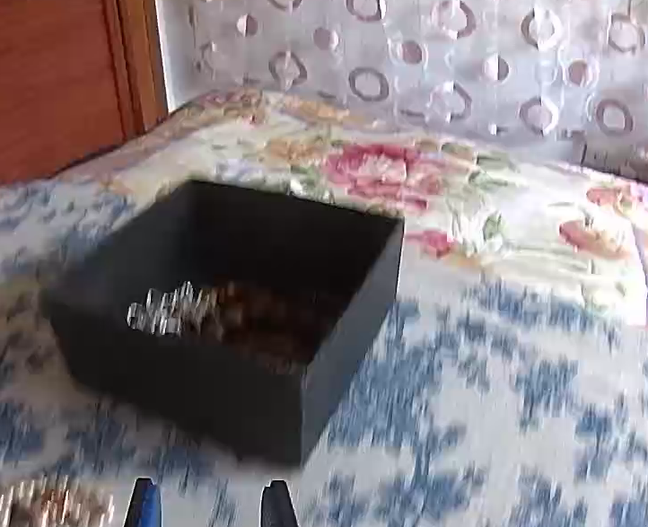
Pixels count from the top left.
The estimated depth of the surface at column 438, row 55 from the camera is 1.95 m.
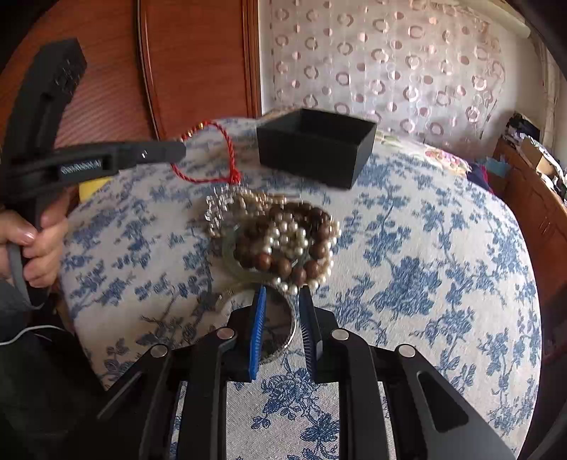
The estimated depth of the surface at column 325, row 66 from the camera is 1.56 m.
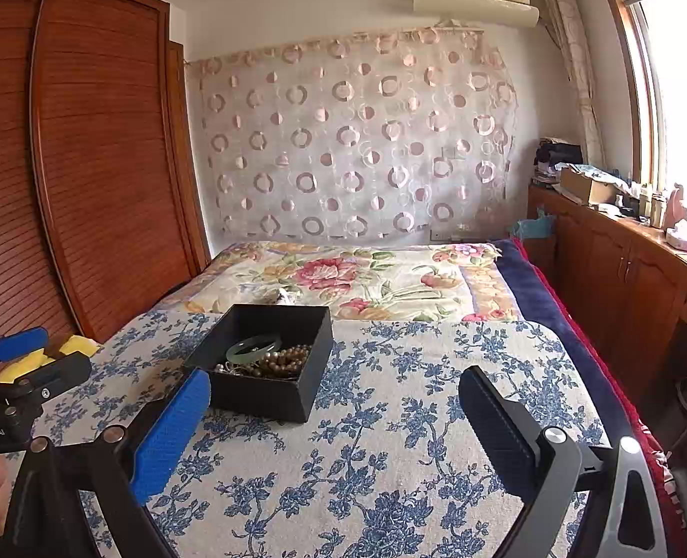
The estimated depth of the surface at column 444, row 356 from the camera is 0.34 m.
